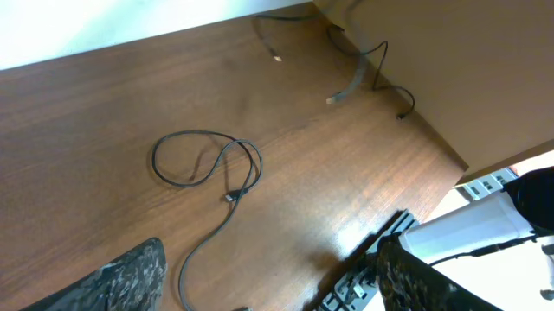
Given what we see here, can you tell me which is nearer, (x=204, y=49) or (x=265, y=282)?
(x=265, y=282)

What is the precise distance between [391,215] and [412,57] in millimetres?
512

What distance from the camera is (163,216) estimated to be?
534mm

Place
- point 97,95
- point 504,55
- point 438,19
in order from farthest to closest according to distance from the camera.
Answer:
1. point 438,19
2. point 504,55
3. point 97,95

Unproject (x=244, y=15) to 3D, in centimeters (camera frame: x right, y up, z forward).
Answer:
(-10.6, 44.8, 89.5)

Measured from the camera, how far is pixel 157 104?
2.113ft

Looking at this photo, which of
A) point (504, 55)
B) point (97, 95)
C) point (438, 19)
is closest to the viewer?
point (97, 95)

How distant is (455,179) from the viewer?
0.85m

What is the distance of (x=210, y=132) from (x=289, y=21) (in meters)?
0.55

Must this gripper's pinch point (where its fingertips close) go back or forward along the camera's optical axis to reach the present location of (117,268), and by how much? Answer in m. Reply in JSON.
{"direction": "back", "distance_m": 0.026}

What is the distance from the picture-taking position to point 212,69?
74.6cm

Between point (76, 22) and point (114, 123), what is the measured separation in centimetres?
22.7

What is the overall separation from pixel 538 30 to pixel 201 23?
84.2 centimetres

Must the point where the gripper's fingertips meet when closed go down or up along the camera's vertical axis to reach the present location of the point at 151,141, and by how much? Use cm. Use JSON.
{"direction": "up", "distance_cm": 6.5}

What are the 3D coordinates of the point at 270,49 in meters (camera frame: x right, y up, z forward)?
(-0.022, 0.325, 0.858)

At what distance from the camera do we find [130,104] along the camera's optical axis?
622mm

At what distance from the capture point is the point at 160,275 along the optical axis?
9.1cm

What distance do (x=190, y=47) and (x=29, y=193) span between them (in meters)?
0.49

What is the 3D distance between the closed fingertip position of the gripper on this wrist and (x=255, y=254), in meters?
0.49

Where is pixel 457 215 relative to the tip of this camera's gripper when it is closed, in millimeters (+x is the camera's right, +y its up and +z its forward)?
(258, -52, 304)

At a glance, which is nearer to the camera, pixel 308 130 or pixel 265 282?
pixel 265 282

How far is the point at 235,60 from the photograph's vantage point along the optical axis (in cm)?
78.8

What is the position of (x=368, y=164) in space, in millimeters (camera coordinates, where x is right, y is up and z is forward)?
(246, -23, 763)

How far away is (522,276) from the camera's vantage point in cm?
167.0

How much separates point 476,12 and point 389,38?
9.76 inches

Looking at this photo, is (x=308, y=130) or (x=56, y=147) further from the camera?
(x=308, y=130)

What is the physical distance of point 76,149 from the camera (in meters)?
0.54
